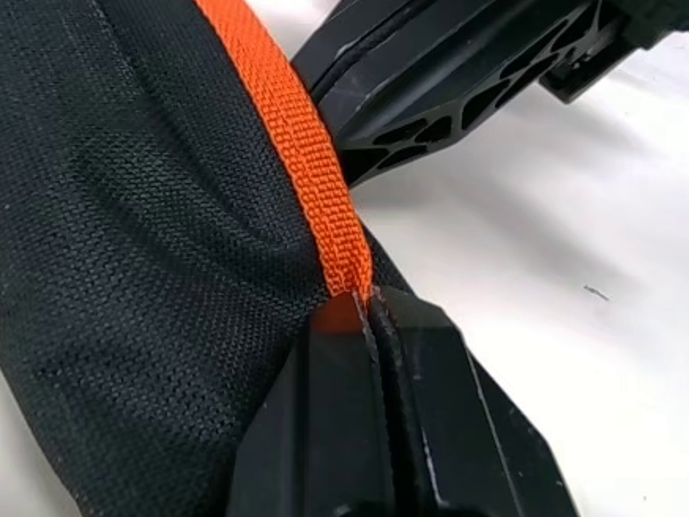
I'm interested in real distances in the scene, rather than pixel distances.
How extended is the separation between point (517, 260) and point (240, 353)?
77 millimetres

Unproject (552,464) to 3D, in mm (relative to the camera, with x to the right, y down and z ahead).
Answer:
(21, 21, 64)

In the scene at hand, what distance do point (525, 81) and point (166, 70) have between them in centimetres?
7.3

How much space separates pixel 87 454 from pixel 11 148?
0.05 meters

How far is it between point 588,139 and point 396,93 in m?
0.09

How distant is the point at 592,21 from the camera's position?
125 millimetres

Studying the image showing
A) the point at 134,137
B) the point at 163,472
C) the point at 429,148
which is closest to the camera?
the point at 163,472

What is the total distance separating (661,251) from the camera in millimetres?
159

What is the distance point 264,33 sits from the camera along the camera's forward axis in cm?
11.5

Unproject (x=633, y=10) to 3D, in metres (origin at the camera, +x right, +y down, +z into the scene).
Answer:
(0.056, -0.048, 0.121)

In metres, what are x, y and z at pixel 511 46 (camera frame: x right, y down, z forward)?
(0.031, -0.040, 0.116)

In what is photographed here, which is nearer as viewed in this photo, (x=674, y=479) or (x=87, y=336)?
(x=87, y=336)

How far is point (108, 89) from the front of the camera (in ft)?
0.35

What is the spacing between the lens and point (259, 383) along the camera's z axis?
0.09 m

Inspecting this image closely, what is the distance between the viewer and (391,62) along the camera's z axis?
114mm

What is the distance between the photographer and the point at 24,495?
0.09 meters

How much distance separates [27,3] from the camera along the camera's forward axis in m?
0.12

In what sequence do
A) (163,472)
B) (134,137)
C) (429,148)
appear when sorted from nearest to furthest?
(163,472)
(134,137)
(429,148)

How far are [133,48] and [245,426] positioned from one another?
0.244ft

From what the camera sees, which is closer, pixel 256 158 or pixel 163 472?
pixel 163 472

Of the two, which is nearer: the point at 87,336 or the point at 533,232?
the point at 87,336

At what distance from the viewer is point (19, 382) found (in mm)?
85
